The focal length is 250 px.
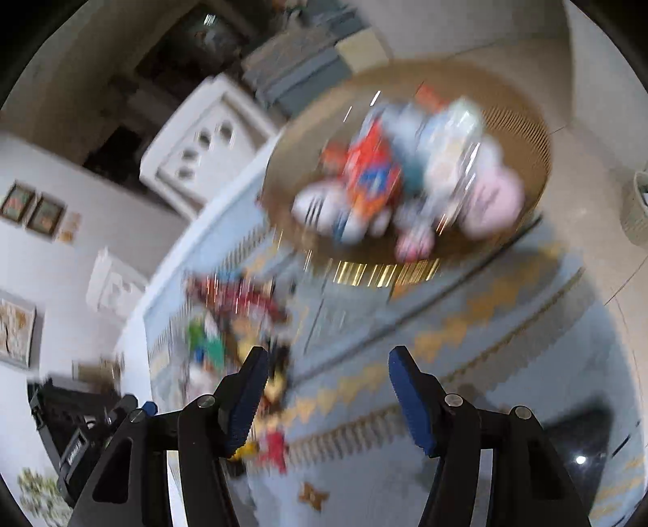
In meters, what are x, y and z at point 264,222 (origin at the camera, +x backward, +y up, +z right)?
(-0.326, 0.087, -0.085)

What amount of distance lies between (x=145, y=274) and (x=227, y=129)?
518 millimetres

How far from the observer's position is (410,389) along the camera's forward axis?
0.084 meters

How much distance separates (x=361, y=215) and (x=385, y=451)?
0.189m

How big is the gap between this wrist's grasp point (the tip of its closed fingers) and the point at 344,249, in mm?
78

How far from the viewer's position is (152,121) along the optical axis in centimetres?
248.8

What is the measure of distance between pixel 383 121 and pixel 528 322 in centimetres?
20.5

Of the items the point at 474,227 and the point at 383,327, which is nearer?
the point at 474,227

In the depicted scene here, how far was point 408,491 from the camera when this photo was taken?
0.488ft

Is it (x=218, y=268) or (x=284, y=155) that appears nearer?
(x=284, y=155)

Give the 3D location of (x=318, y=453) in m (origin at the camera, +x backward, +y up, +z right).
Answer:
(-0.202, -0.160, -0.008)

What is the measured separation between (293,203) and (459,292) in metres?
0.161

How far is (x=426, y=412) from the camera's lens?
0.069 m

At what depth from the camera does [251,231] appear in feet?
1.099

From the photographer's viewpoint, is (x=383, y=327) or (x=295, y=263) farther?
(x=295, y=263)

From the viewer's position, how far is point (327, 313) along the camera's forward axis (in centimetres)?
23.8

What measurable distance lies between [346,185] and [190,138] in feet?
1.841

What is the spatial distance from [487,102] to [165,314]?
0.598 metres

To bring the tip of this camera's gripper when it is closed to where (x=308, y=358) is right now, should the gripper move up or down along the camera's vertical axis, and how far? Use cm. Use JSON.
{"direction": "down", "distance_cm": 3.3}

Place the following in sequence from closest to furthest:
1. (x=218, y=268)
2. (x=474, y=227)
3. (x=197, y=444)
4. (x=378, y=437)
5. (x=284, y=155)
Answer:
(x=197, y=444)
(x=474, y=227)
(x=378, y=437)
(x=284, y=155)
(x=218, y=268)

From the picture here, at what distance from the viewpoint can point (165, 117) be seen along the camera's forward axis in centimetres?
257.4

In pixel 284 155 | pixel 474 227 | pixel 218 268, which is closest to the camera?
pixel 474 227

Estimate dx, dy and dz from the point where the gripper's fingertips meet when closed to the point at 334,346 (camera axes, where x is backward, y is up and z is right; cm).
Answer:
(-9.5, -1.8, 0.6)

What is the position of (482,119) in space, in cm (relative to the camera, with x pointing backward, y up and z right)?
(-13.5, 13.1, 12.3)

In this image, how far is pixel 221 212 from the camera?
1.332 feet

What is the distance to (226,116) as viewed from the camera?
47.0 cm

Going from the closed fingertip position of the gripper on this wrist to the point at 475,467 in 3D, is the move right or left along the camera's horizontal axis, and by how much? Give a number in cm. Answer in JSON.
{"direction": "right", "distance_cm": 3.8}
